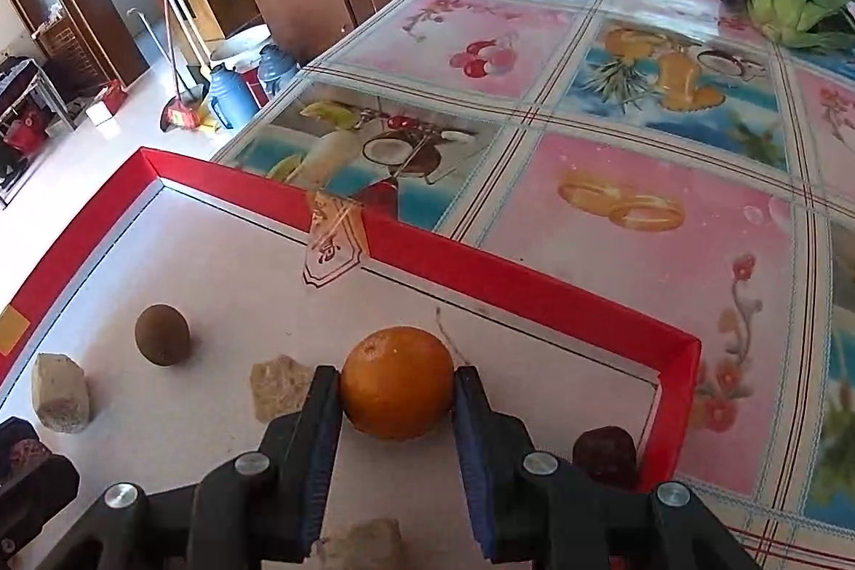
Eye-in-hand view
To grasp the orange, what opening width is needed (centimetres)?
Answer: 2.9 cm
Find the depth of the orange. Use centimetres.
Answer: 10.7 cm
